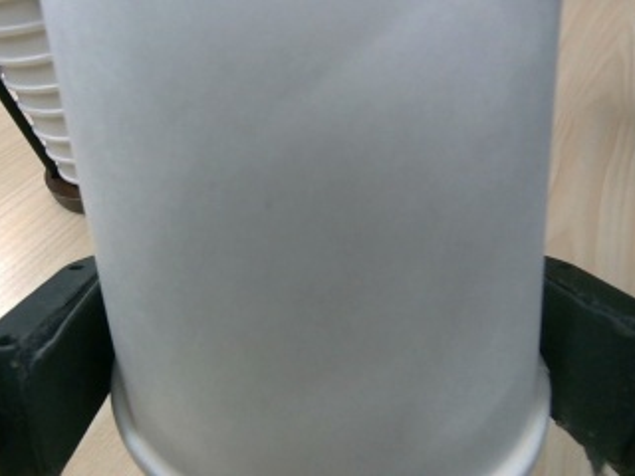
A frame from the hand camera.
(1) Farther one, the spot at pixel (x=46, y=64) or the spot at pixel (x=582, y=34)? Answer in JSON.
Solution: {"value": "spot at pixel (x=582, y=34)"}
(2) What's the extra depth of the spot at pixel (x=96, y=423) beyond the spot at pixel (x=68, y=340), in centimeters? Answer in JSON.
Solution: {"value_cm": 9.5}
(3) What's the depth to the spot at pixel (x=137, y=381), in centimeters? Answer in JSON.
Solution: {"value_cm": 6.5}
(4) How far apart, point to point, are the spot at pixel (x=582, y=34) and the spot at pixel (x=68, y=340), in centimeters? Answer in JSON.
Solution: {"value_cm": 39.8}
